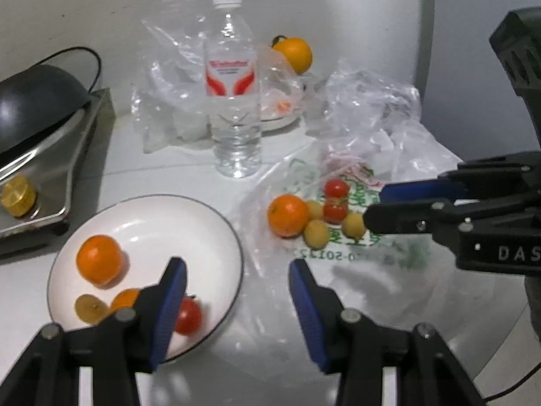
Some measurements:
- How far from the camera would you say the white plate at (154, 229) is?
- 10 in
- Could you tell me whether the orange at (288, 213) would fit into a gap 0.6 in wide?
- nope
